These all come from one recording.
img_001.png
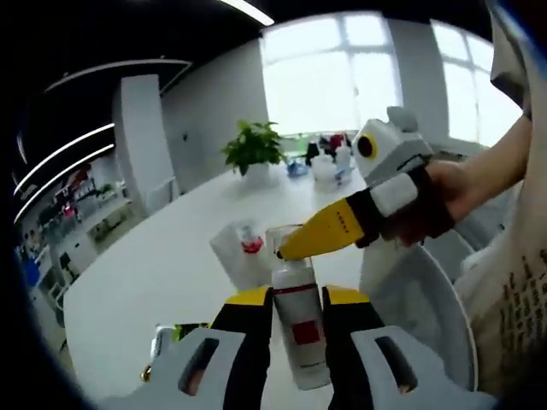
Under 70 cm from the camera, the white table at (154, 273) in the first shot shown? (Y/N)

Y

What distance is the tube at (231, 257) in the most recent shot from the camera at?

about 26.2 cm

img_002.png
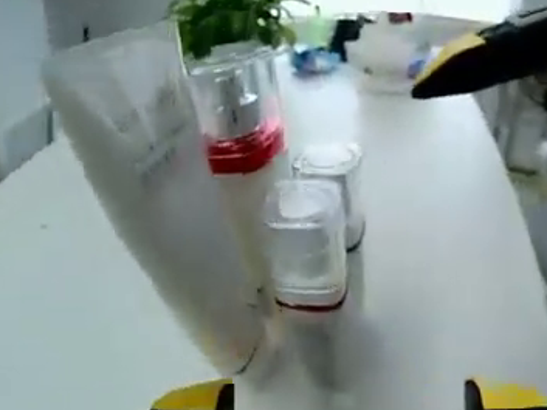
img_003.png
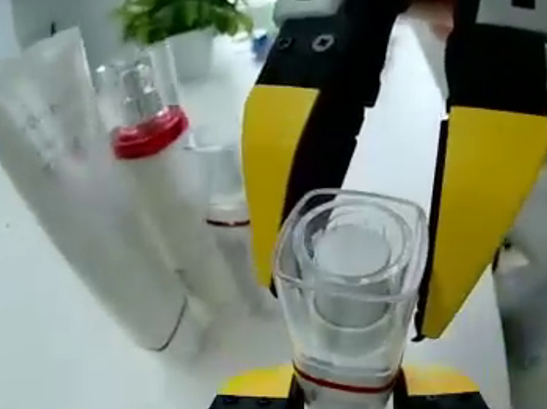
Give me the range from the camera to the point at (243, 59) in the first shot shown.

about 186.1 cm

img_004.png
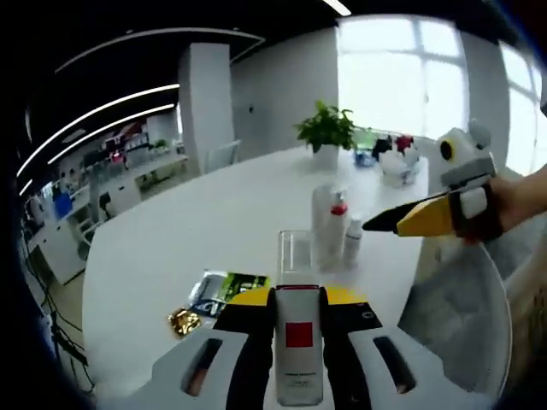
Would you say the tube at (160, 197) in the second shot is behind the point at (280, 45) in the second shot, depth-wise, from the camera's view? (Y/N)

N

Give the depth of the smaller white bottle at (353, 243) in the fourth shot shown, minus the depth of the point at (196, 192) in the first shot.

-79.6 cm

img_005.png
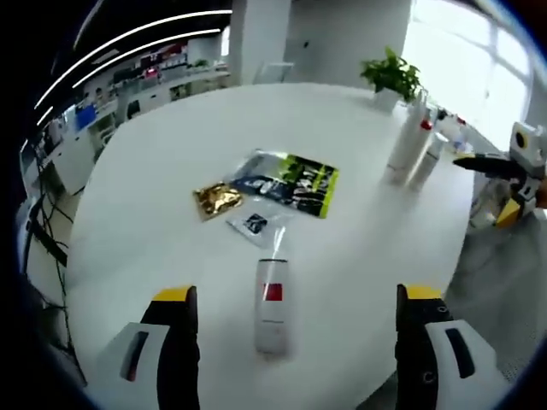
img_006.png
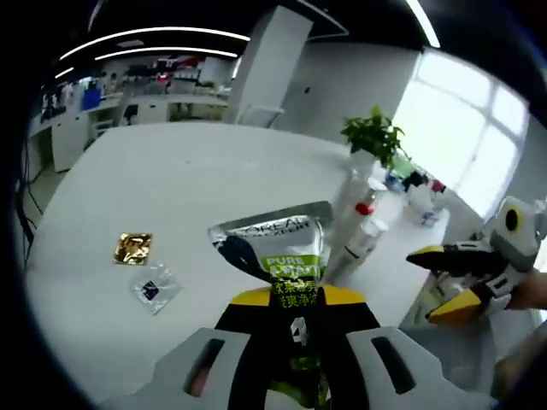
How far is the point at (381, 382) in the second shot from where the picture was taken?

about 16.3 cm

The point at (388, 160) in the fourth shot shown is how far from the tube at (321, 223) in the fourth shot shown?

about 62.4 cm

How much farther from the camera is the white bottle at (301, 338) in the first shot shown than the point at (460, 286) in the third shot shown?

3.8 cm

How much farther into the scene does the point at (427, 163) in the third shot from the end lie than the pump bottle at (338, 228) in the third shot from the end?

about 83.2 cm

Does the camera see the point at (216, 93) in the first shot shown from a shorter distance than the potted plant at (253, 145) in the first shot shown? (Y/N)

N

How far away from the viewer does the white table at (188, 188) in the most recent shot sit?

about 36.7 cm

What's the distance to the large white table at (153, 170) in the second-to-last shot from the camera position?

about 27.4 cm

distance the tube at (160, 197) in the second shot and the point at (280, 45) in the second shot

about 85.4 cm

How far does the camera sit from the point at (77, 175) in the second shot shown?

about 54.1 cm

